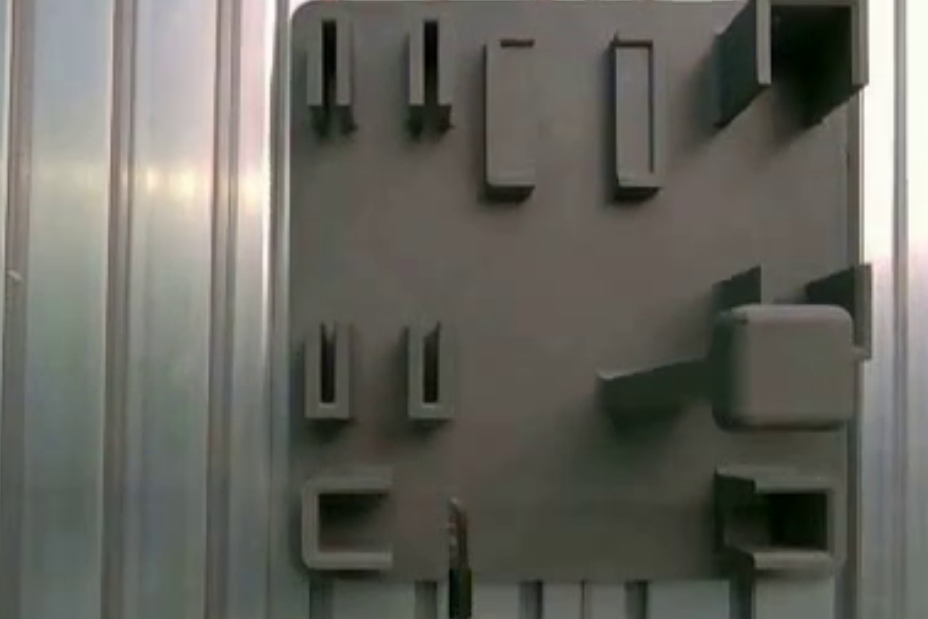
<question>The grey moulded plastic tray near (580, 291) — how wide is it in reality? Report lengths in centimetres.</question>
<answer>Around 19.9 centimetres</answer>
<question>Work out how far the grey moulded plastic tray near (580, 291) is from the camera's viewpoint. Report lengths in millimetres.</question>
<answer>Around 359 millimetres</answer>
